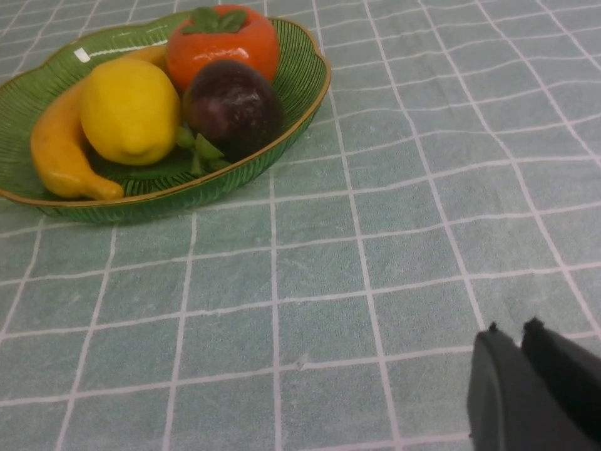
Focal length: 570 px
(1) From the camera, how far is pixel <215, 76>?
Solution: 34.8 centimetres.
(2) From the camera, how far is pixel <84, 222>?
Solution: 33.3 centimetres.
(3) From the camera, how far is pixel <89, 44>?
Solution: 45.9 centimetres.
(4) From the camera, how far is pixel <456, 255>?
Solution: 29.6 centimetres.
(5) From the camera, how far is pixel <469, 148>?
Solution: 36.2 centimetres.
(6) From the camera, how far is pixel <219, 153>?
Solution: 35.2 centimetres.
